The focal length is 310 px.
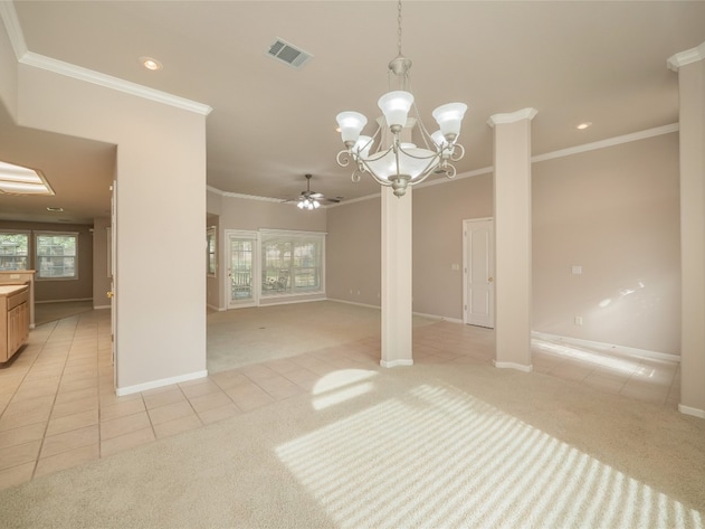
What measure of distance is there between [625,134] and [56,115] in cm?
655

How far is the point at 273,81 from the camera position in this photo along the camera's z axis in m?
2.97

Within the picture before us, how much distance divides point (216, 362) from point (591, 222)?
5.68 metres

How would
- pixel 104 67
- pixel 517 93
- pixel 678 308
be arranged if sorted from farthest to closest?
1. pixel 678 308
2. pixel 517 93
3. pixel 104 67

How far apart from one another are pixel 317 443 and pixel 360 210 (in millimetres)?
7040

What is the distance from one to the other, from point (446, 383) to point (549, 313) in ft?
9.45

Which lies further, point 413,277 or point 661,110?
point 413,277

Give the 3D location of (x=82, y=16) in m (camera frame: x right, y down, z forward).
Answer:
(-1.89, -1.73, 2.13)

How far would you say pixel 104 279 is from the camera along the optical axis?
8441 mm

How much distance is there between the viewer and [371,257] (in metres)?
8.36

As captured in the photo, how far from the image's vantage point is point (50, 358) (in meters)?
4.06

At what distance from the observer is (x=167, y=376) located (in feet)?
10.5

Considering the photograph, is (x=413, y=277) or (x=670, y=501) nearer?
(x=670, y=501)

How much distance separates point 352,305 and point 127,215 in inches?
248

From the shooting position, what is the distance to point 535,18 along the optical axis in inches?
87.7

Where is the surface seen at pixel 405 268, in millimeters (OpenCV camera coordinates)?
(643, 57, 3774)

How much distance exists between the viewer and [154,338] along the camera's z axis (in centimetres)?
311

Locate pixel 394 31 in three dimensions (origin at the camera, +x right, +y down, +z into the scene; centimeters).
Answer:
(32, -176, 232)

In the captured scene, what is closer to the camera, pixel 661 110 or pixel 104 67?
pixel 104 67

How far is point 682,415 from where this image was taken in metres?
2.60

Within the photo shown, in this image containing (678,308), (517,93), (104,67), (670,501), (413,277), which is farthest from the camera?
(413,277)

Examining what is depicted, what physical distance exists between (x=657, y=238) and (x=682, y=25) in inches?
108

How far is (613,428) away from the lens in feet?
7.83
